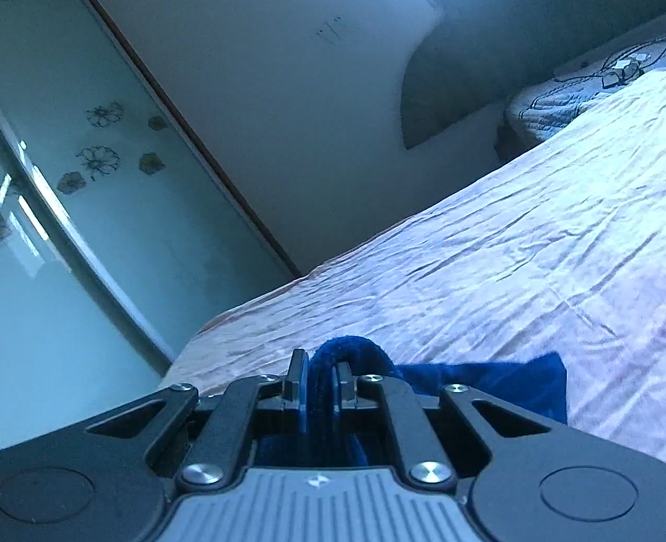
How far off is the spot at (423, 108) from whoever took this picture? Tell me briefly.
Answer: About 4.2 feet.
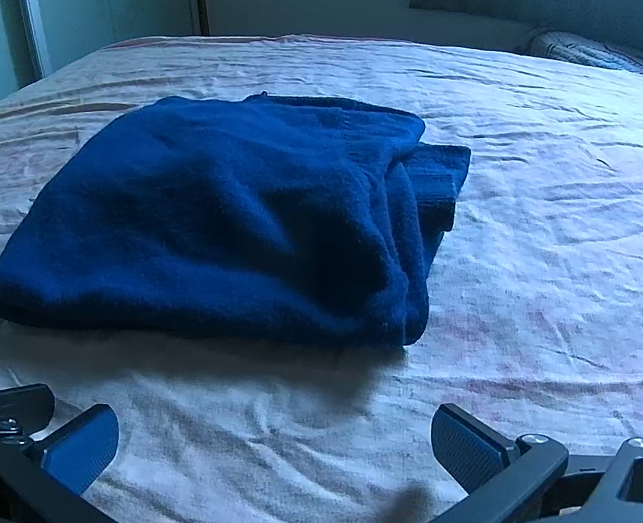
How far off is the spot at (172, 51) from whoever took this picture? Tell me briefly.
Answer: About 2.3 feet.
